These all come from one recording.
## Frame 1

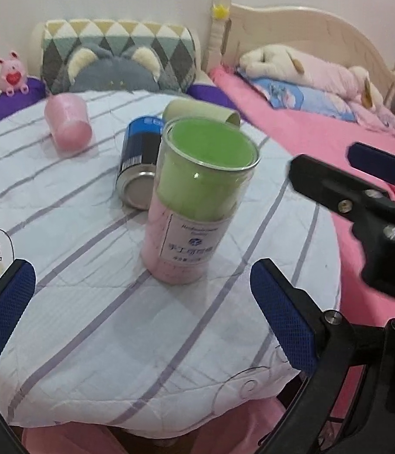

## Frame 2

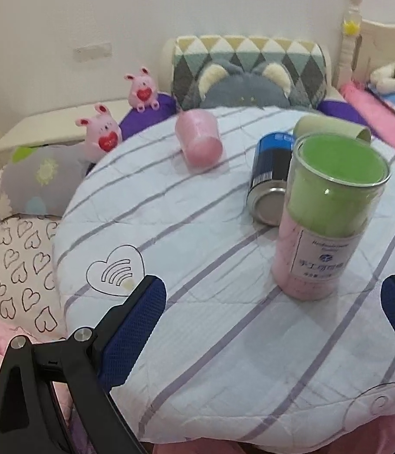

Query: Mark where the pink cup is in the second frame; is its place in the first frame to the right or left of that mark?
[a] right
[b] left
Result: [b] left
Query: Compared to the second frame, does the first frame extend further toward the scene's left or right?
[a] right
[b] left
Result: [a] right
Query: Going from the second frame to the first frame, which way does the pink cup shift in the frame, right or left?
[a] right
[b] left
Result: [b] left
